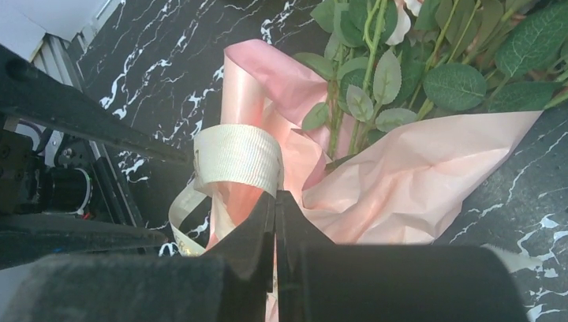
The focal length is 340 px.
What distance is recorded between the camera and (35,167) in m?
0.409

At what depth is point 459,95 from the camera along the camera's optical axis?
229 millimetres

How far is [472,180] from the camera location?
0.712ft

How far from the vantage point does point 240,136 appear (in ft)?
0.444

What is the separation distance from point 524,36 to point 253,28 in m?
0.267

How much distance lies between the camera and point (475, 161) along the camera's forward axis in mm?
218

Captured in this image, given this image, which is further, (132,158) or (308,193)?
(132,158)

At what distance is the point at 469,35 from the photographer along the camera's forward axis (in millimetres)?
227

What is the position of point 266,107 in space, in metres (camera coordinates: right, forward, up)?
(-0.014, 0.276, 0.043)

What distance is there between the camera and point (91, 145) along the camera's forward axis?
1.673ft

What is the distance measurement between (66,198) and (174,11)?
29.0 cm

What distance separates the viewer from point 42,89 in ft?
0.409

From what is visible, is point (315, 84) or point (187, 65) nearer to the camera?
point (315, 84)

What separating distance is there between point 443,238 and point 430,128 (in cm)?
10.8

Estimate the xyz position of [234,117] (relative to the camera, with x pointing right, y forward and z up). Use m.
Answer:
(-0.037, 0.258, 0.033)

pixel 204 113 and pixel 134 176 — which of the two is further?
pixel 134 176

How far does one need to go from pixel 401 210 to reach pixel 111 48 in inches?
19.32

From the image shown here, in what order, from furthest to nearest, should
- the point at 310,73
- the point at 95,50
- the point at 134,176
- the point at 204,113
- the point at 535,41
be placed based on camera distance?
the point at 95,50 → the point at 134,176 → the point at 204,113 → the point at 310,73 → the point at 535,41

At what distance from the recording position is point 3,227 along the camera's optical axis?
122 mm

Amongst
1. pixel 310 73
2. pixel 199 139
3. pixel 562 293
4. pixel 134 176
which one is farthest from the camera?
pixel 134 176

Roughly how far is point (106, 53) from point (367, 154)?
479 millimetres

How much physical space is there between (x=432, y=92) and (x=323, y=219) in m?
0.119

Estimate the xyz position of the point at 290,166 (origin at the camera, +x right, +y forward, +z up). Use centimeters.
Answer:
(0.5, 25.0, -0.4)
